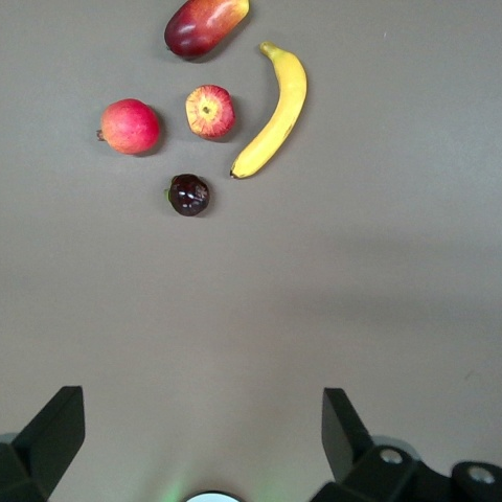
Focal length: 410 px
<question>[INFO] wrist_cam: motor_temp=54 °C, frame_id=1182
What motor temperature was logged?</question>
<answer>54 °C</answer>
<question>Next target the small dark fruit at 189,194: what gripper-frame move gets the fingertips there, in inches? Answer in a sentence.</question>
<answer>You'd move 1.8 inches left, 4.4 inches up and 16.6 inches forward.</answer>
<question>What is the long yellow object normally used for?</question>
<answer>It is normally eaten as a fruit.</answer>
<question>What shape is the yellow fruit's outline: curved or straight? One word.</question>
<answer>Curved</answer>
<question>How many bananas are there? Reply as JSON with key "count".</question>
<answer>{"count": 1}</answer>
